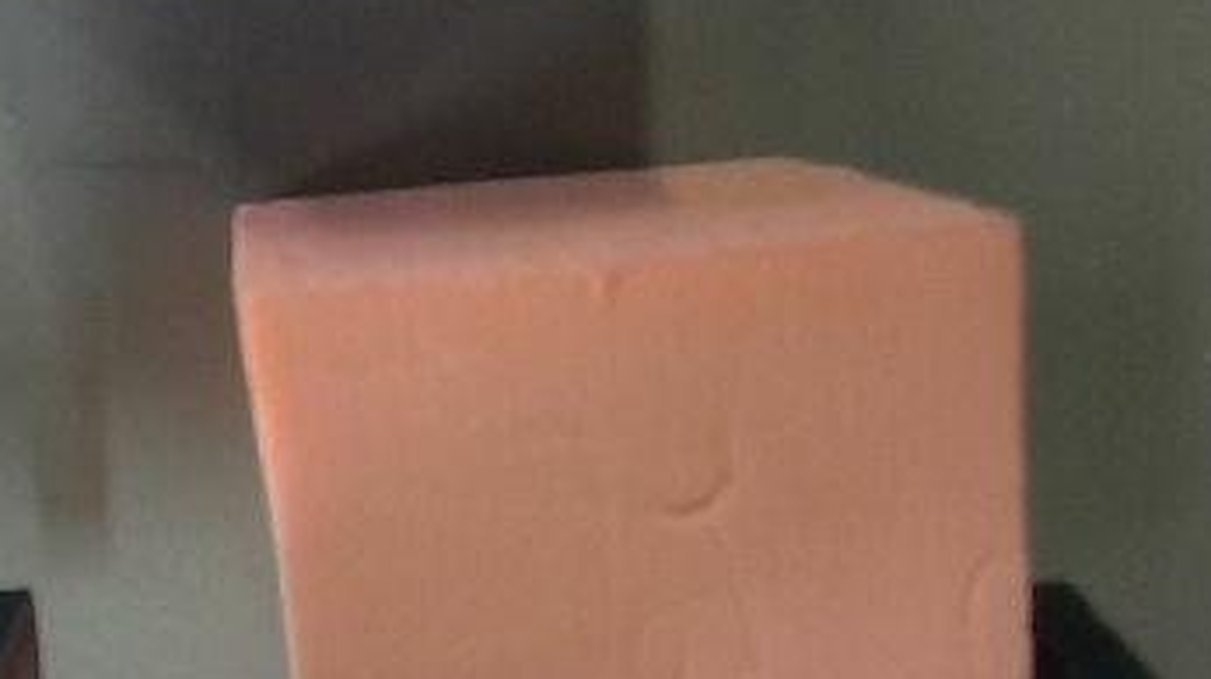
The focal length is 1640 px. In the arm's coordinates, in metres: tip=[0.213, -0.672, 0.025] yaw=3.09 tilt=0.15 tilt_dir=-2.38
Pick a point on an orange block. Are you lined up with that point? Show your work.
Orange block: at (649, 460)
Where the gripper would land: (510, 633)
Offset right in the picture ≈ 0.007 m
Offset up in the picture ≈ 0.024 m
Picture right, in the arm's axes = (cos(yaw), sin(yaw)) = (cos(3.09), sin(3.09)) = (-0.999, 0.052)
Picture up, in the arm's axes = (-sin(yaw), cos(yaw)) = (-0.052, -0.999)
Move = offset right × picture right + offset up × picture up = 0.007 × (-0.999, 0.052) + 0.024 × (-0.052, -0.999) = (-0.008, -0.024) m
New position = tip + move = (0.213, -0.672) + (-0.008, -0.024) = (0.205, -0.696) m
Length of the move = √((-0.008)² + (-0.024)²) = 0.025 m
Lined up (within 0.02 m)? 0.025 ≥ 0.02, so no
